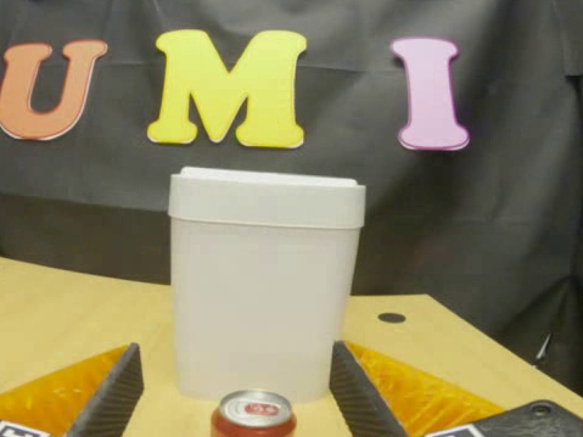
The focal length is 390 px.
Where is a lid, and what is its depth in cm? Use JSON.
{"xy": [214, 195], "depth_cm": 37.2}
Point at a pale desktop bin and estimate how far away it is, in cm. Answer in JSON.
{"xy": [268, 225], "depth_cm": 37.2}
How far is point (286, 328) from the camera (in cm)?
37.8
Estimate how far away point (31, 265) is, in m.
0.861
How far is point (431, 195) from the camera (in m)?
0.788
